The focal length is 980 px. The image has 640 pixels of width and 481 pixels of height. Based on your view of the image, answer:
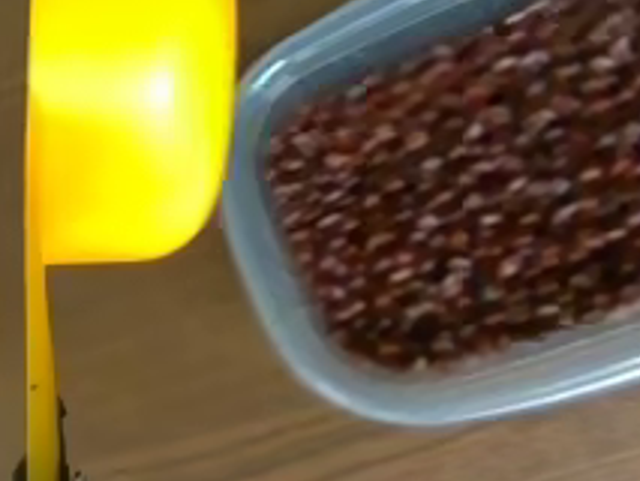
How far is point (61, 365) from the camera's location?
35.8 centimetres

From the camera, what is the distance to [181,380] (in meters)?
0.355

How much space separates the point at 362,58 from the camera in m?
0.298

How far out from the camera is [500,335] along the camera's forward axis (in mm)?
304

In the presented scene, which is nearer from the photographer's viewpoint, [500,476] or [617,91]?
[617,91]

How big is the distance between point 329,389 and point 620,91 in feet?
0.399

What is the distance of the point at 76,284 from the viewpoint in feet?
1.182

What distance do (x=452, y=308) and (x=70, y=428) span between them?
0.481ft

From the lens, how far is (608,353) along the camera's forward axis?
10.94 inches

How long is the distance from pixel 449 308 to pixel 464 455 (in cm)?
6.6

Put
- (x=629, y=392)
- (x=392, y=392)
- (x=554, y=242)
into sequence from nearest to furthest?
(x=392, y=392) → (x=554, y=242) → (x=629, y=392)

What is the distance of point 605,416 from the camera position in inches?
13.63

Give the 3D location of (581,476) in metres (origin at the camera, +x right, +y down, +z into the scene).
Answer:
(0.080, 0.075, 0.345)

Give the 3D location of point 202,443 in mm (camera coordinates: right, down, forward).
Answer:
(-42, 72, 353)

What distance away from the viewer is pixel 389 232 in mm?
310

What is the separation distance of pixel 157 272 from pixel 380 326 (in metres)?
0.092

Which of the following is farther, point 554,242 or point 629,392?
point 629,392
